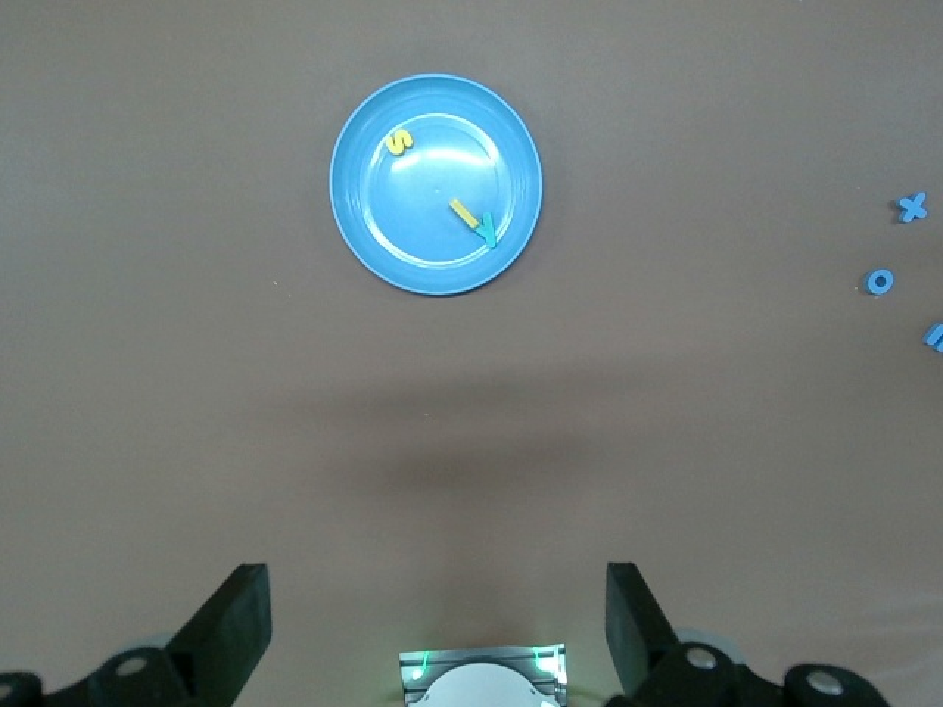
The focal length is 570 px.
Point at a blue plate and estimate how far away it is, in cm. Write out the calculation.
Pixel: (433, 140)
Endpoints: (436, 75), (436, 293)
Apparent span = 293 - 75 = 218 px
True span ~ 19.7 cm
Depth = focal length * true span / apparent span = 570 * 19.7 / 218 = 51.5 cm
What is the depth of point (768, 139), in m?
0.544
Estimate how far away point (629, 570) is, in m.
0.140
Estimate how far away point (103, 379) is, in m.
0.595
